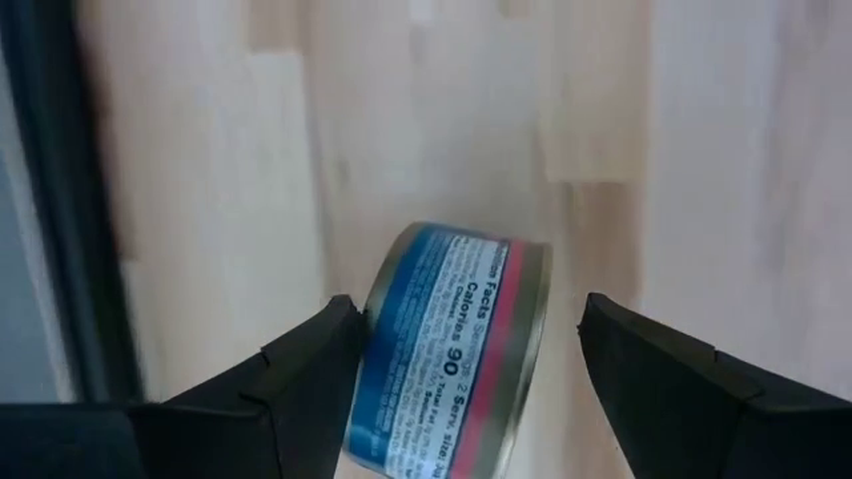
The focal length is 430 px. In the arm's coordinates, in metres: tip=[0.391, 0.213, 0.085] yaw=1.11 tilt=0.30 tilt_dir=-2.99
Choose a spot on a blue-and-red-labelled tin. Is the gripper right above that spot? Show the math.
Blue-and-red-labelled tin: pixel (457, 300)
Where the gripper would land: (469, 318)
Offset right in the picture ≈ -0.003 m
Offset up in the picture ≈ 0.008 m
Picture right, in the arm's axes = (cos(yaw), sin(yaw)) = (cos(1.11), sin(1.11)) = (0.445, 0.896)
Picture up, in the arm's axes = (-sin(yaw), cos(yaw)) = (-0.896, 0.445)
Move = offset right * picture right + offset up * picture up = -0.003 * (0.445, 0.896) + 0.008 * (-0.896, 0.445) = (-0.009, 0.001) m
New position = tip + move = (0.391, 0.213) + (-0.009, 0.001) = (0.382, 0.214) m
Length of the move = sqrt((-0.009)^2 + 0.001^2) = 0.009 m
Lined up (within 0.02 m)? 0.009 < 0.02, so yes
